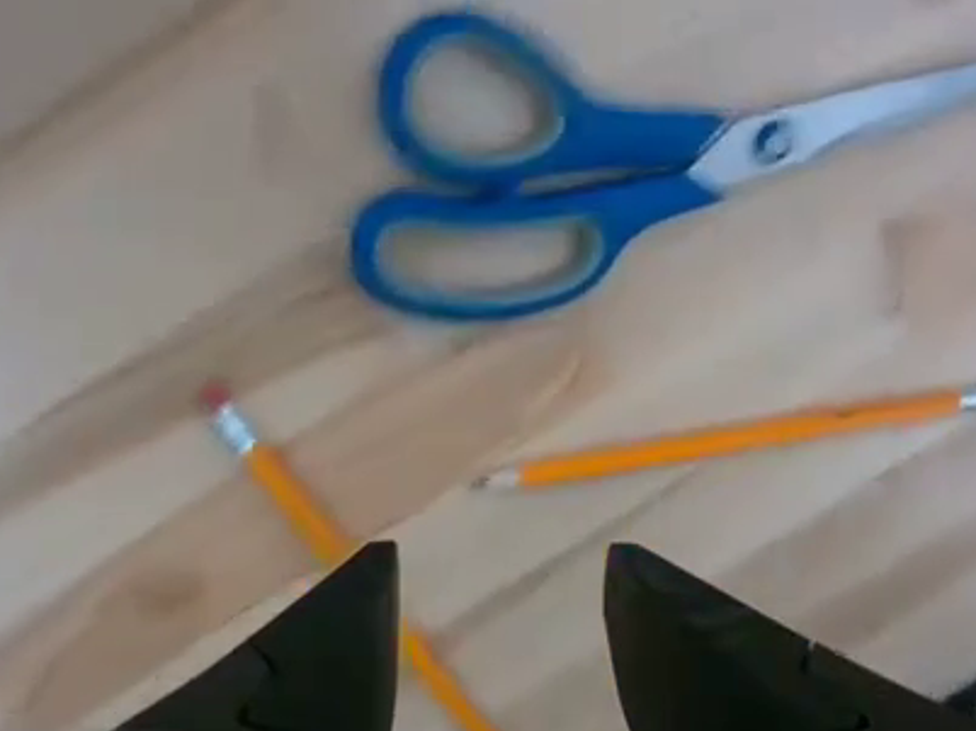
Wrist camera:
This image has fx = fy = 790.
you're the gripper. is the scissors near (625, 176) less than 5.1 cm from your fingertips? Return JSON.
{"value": false}
